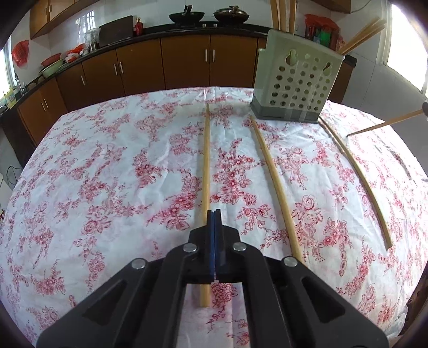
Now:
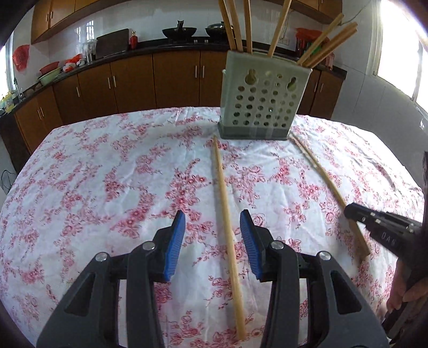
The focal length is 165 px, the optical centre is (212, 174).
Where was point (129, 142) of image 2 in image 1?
[156, 121]
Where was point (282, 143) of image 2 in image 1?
[314, 126]
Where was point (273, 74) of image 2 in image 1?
[311, 57]
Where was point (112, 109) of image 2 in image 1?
[119, 96]
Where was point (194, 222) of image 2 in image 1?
[250, 206]
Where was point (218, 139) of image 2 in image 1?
[255, 119]
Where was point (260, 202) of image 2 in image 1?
[309, 184]
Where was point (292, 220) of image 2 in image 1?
[337, 201]
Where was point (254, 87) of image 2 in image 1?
[293, 69]
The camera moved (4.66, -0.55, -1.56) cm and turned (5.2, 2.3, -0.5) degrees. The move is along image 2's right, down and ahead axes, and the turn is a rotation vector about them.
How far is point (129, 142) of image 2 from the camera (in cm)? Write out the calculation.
Same point in image 1: (156, 121)
Lens distortion: too large to triangulate
Estimated depth ≈ 24.8 cm
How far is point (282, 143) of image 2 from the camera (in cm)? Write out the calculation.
Same point in image 1: (314, 126)
Lens distortion: too large to triangulate
Estimated depth ≈ 27.2 cm
